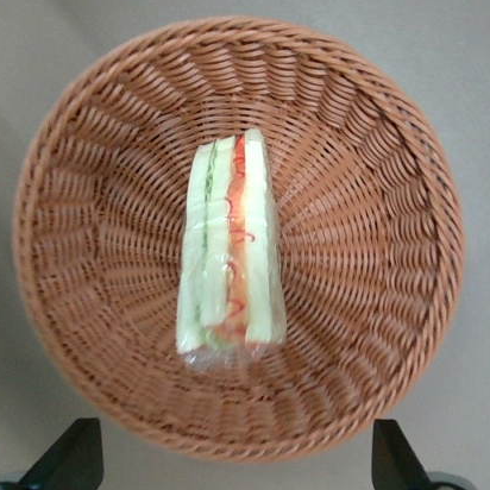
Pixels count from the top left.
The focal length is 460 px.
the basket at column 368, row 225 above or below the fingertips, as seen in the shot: Above
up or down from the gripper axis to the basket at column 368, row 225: Up
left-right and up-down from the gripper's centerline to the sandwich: Left by 0.5 inches / up by 1.9 inches
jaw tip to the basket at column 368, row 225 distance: 8.0 inches
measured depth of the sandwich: 10.0 inches
